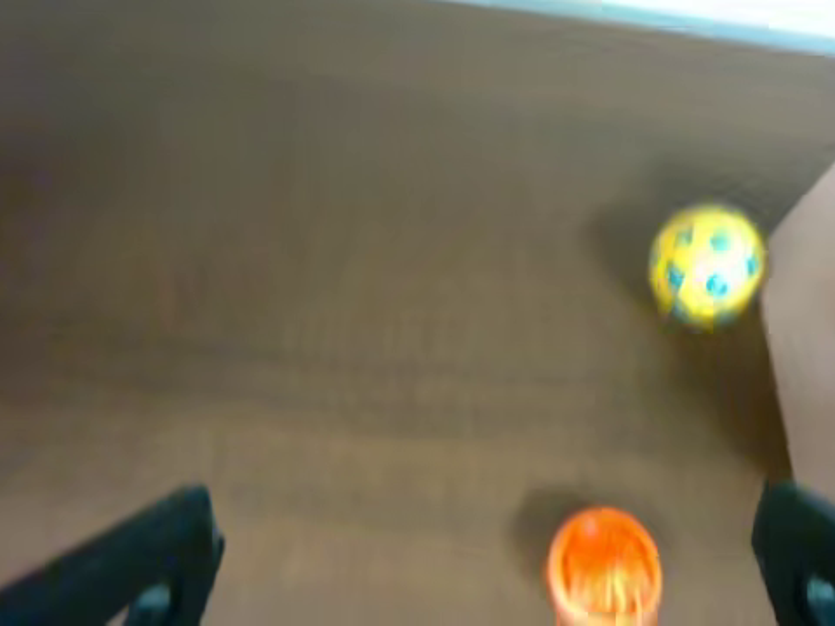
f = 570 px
Prompt: Tell me how to nudge the arm so it's aiming right at the orange wheel toy located at x=604, y=559.
Response: right by 5.2 cm, down by 14.4 cm

Prompt: Horizontal alignment with the yellow lettered ball located at x=708, y=246 requires moving which way, left or right?
Response: right

Prompt: How far forward of the tool tip is the orange wheel toy located at x=604, y=559, along the tool axis?
Response: 11.3 cm

